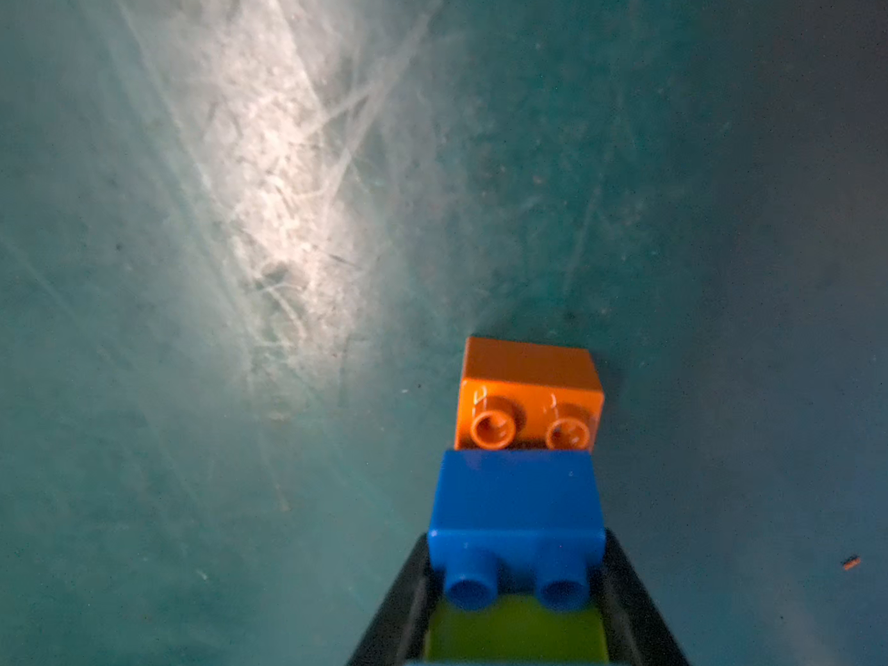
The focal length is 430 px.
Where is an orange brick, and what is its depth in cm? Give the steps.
Location: (530, 389)
Edge pixels: (459, 392), (602, 405)
Span in the image = sqrt((602 - 459)^2 + (405 - 392)^2) = 144 px
Actual span: about 3.1 cm
Depth = focal length * actual span / span in the image = 430 * 3.1 / 144 = 9.3 cm
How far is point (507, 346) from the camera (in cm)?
10.7
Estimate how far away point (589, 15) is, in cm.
8.4
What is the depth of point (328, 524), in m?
0.132
